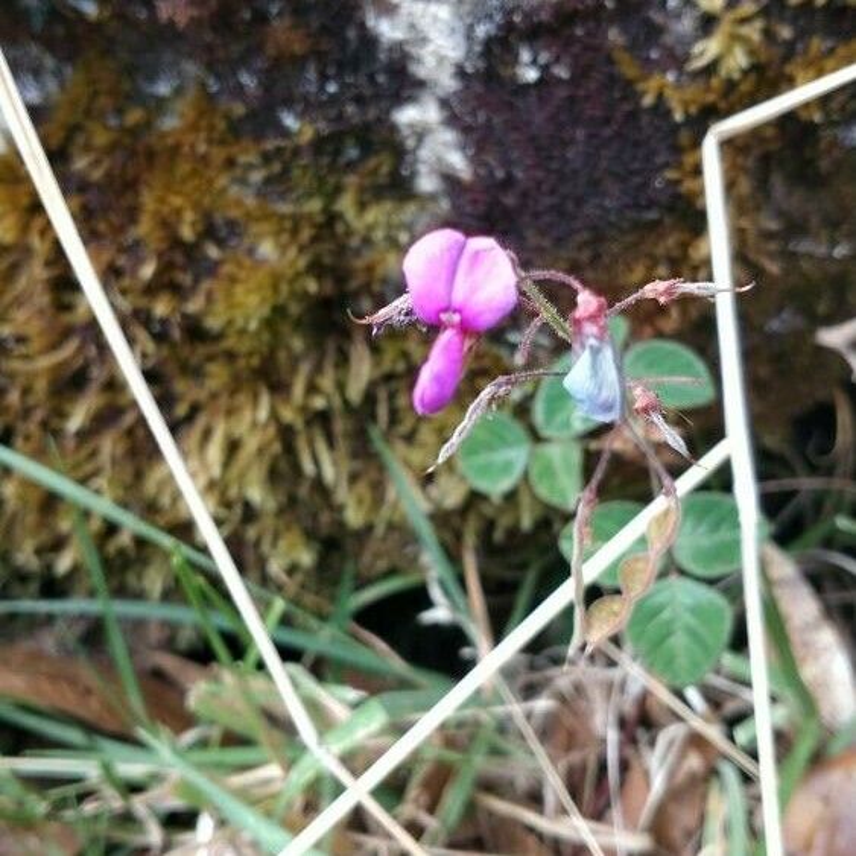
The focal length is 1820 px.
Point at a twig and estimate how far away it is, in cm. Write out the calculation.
Location: (683, 710)
Edges: (604, 642), (757, 774)
Size in the image = √((757 − 604)² + (774 − 642)²) = 202 px
Real size ≈ 2.0 cm
Distance from the camera = focal length × real size ÷ size in the image = 1820 × 2.0 ÷ 202 = 18.0 cm
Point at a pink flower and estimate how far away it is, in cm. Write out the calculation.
Location: (455, 304)
Edges: (431, 414), (469, 237)
Size in the image = √((469 − 431)² + (414 − 237)²) = 181 px
Real size ≈ 1.3 cm
Distance from the camera = focal length × real size ÷ size in the image = 1820 × 1.3 ÷ 181 = 13.1 cm
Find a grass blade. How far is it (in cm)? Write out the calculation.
Location: (110, 621)
Edges: (75, 510), (142, 721)
Size in the image = √((142 − 75)² + (721 − 510)²) = 221 px
Real size ≈ 2.2 cm
Distance from the camera = focal length × real size ÷ size in the image = 1820 × 2.2 ÷ 221 = 18.1 cm
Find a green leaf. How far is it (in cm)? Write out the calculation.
Location: (680, 630)
Edges: (665, 680), (695, 581)
Size in the image = √((695 − 665)² + (680 − 581)²) = 103 px
Real size ≈ 1.0 cm
Distance from the camera = focal length × real size ÷ size in the image = 1820 × 1.0 ÷ 103 = 17.7 cm
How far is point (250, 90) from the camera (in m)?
0.176
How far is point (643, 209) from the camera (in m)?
0.178
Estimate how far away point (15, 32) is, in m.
0.174
